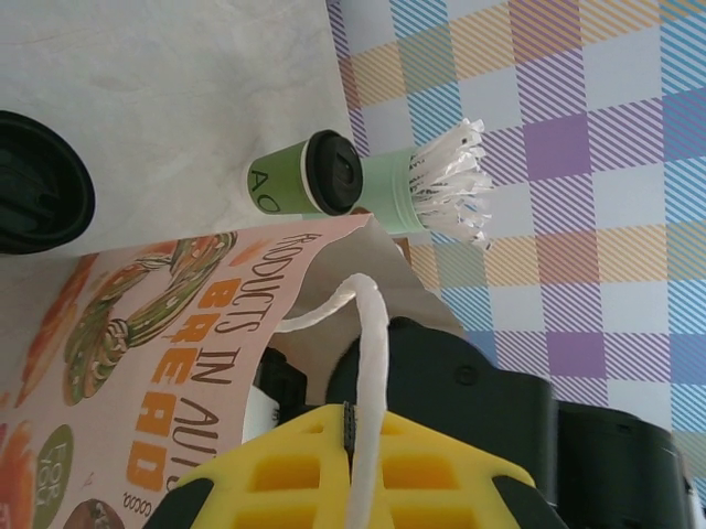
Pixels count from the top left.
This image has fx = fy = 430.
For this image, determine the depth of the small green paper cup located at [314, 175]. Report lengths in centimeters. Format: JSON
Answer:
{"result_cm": 42.3}
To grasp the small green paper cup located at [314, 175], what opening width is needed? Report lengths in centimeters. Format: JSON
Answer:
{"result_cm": 7.4}
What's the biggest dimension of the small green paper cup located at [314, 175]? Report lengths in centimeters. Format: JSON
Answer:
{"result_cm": 12.6}
